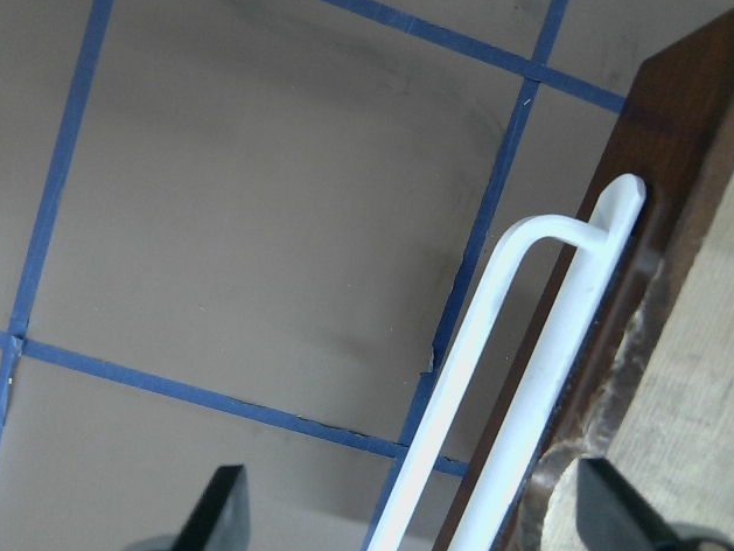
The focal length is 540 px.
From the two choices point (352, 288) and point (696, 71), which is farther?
point (352, 288)

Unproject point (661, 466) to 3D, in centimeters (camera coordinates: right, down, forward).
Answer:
(11.9, 7.7, 21.7)

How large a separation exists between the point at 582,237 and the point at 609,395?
5.4 cm

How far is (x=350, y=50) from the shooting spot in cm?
30.3

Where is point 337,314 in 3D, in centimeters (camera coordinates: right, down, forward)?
(-1.8, 2.4, 32.5)

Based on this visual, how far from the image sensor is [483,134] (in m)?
0.316

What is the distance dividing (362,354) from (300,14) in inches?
7.81

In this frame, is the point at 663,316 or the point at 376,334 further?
the point at 376,334

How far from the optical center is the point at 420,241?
32.3 centimetres

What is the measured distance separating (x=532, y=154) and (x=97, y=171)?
0.821 ft

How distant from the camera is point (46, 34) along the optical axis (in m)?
0.289

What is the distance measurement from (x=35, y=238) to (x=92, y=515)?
0.170m

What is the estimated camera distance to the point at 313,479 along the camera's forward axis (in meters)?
0.339

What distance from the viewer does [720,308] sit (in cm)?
20.7

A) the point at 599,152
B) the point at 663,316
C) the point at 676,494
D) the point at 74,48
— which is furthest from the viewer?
the point at 599,152

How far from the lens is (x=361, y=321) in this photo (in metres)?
0.327

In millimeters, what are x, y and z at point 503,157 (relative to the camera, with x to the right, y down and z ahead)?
(81, -70, 319)

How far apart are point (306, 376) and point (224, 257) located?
0.284ft

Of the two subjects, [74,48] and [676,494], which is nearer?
[676,494]

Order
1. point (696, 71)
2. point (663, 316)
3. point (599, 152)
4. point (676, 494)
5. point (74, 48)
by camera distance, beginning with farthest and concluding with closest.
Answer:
point (599, 152)
point (74, 48)
point (676, 494)
point (696, 71)
point (663, 316)

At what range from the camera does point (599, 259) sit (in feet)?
0.571

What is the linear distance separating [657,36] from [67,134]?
345mm

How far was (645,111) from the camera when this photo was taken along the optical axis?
0.197 m
